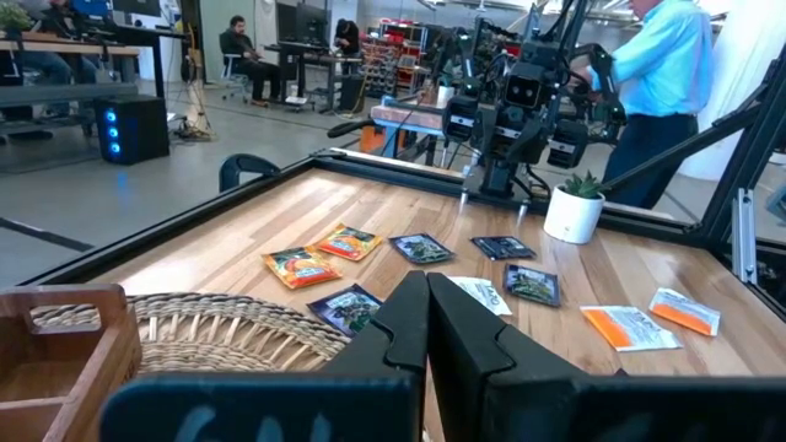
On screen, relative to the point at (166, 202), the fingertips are lower.
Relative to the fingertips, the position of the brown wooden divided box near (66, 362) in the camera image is lower.
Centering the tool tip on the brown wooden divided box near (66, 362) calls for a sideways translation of 24.1 cm to the left.
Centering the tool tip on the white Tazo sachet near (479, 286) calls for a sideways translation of 8.6 cm to the right.
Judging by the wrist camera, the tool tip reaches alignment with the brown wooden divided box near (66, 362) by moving down.
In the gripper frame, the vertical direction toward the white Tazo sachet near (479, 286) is down.
